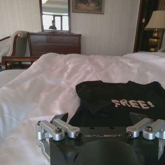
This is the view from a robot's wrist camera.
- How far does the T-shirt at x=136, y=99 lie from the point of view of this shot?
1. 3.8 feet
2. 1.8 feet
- 2
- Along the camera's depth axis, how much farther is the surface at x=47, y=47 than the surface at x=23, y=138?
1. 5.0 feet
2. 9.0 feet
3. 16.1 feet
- 2
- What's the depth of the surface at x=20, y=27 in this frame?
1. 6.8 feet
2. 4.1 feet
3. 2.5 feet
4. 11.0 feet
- 4
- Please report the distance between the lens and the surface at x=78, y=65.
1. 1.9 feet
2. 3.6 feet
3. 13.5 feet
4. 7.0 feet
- 2
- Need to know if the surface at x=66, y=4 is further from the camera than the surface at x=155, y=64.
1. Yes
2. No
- 1
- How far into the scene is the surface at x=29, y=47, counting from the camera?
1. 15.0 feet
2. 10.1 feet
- 2
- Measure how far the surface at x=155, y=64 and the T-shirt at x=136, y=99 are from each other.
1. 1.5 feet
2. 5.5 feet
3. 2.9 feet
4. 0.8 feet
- 3
